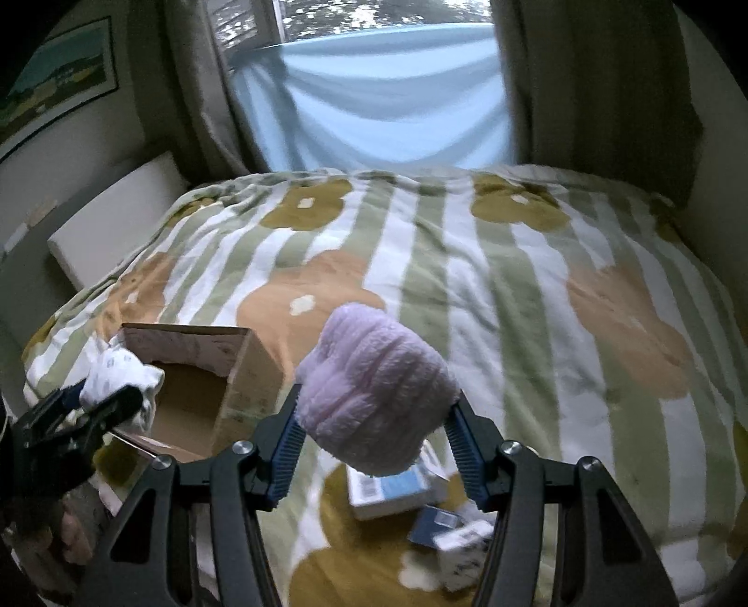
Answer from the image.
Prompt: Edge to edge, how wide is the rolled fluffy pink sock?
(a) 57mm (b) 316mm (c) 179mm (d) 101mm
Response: a

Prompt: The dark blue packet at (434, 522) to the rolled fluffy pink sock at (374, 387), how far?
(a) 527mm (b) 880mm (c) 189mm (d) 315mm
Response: c

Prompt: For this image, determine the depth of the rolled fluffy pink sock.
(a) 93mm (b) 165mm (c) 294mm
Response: a

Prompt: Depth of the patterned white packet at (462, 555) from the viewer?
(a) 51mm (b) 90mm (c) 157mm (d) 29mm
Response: c

